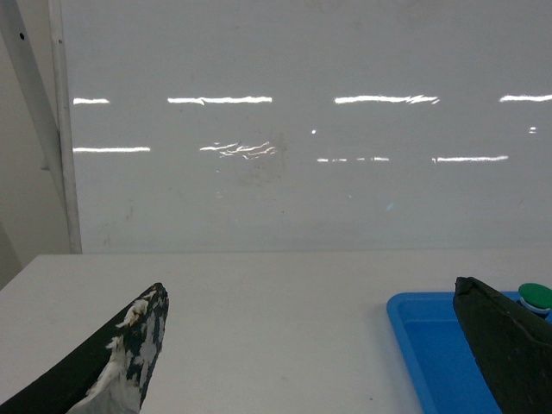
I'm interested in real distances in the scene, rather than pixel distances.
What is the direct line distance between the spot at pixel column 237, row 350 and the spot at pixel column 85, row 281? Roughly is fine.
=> The distance is about 28cm.
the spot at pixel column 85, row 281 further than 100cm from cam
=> no
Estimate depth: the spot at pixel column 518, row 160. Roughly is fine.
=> Estimated at 60cm.
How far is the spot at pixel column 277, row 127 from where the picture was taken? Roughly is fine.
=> The spot at pixel column 277, row 127 sits about 58cm away.
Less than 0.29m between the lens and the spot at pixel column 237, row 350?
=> no
